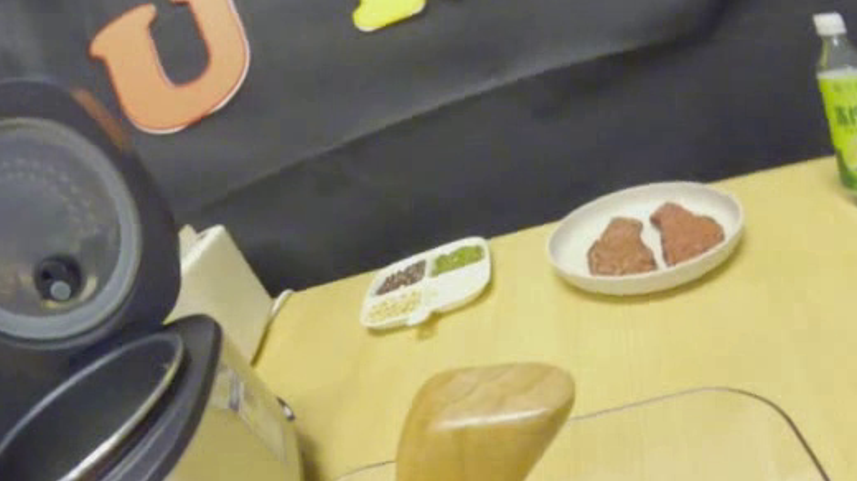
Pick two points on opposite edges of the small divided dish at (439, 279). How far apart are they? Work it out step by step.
Actual size ≈ 16.7 cm
Edge pixels: (361, 311), (490, 261)
Size in the image = √((490 − 361)² + (311 − 261)²) = 138 px
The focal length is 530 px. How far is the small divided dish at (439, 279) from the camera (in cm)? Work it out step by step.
Depth = focal length × actual size / size in the image = 530 × 16.7 / 138 = 64.1 cm
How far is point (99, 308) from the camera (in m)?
0.32
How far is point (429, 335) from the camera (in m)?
0.54
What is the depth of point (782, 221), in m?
0.48
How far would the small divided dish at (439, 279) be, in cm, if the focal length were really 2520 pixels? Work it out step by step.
Depth = focal length × actual size / size in the image = 2520 × 16.7 / 138 = 305.0 cm
